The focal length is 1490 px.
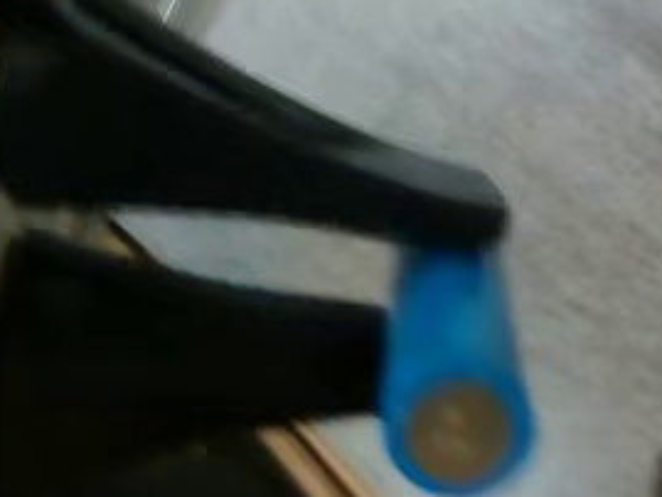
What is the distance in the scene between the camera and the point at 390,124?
0.501 metres

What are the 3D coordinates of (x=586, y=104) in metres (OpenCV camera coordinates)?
(0.073, -0.041, 0.439)

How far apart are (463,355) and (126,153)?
5.2 cm

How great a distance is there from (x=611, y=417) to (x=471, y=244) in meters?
0.205

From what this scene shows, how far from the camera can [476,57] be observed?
1.571ft

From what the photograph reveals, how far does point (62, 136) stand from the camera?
18.9 cm

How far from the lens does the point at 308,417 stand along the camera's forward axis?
21.7 cm

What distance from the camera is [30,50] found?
18.7cm

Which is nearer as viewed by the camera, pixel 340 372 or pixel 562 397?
pixel 340 372

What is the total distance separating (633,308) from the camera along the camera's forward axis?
1.340 feet

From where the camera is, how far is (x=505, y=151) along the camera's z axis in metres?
0.458

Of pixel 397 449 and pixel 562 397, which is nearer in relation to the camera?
pixel 397 449

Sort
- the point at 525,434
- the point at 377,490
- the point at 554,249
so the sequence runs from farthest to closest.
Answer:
the point at 377,490
the point at 554,249
the point at 525,434

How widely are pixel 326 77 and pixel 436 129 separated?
0.211ft

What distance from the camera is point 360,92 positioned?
0.516 metres

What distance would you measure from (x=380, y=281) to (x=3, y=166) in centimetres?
30.3

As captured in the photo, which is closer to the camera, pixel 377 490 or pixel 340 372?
pixel 340 372

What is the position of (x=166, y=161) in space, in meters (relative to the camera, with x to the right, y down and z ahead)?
(-0.021, -0.011, 0.195)

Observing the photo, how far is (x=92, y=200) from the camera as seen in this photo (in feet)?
0.635

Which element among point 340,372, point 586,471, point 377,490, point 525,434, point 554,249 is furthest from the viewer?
point 377,490

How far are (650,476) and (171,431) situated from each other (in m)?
0.211

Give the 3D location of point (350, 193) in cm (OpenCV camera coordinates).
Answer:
(0.3, -0.8, 20.5)
